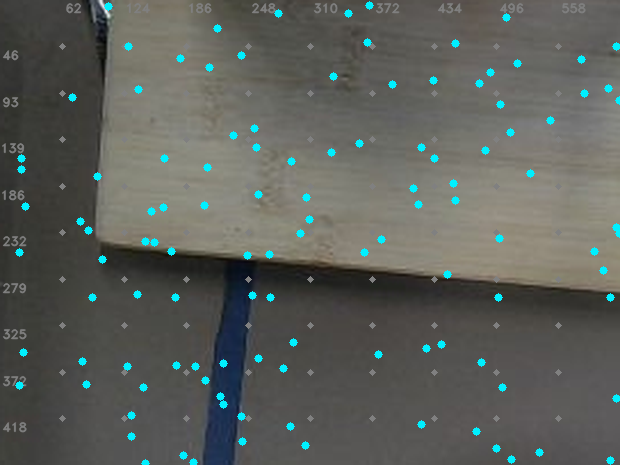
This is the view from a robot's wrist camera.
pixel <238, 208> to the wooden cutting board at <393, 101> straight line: 5.7 centimeters.
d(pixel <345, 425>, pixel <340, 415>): 0.3 centimeters.
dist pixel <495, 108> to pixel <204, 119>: 8.8 centimeters.
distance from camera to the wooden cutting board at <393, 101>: 31.9 centimeters.
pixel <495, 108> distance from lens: 32.1 centimeters.
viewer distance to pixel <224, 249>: 32.1 centimeters.
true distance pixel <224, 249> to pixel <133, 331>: 4.1 centimeters.
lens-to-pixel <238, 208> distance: 32.0 centimeters.
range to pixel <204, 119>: 31.7 centimeters.
